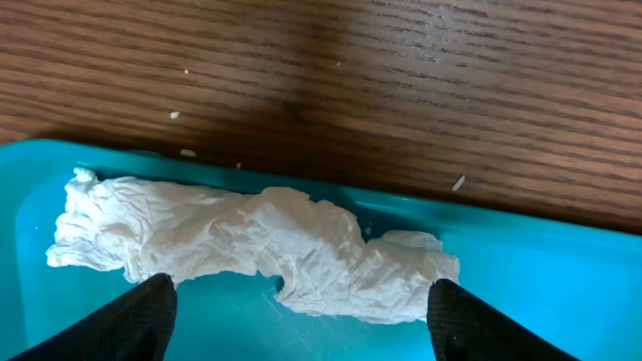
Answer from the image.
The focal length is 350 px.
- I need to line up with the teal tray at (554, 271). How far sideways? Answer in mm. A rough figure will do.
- The off-center distance of the teal tray from the gripper centerline is 91 mm to the right.
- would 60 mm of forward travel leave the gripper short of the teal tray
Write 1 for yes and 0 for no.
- 0
